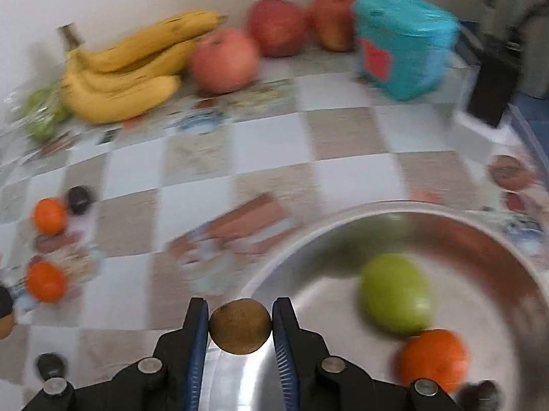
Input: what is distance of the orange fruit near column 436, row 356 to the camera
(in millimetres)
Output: Its depth is about 126 mm.
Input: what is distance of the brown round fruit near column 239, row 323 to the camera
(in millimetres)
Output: Its depth is about 114 mm.
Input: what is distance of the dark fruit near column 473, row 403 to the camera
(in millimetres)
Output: Its depth is about 118 mm.
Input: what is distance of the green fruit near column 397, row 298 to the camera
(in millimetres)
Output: Its depth is about 149 mm.
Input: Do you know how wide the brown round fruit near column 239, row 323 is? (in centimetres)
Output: Around 2.4 cm across.
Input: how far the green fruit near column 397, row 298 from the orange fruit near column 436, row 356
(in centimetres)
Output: roughly 4.0 cm
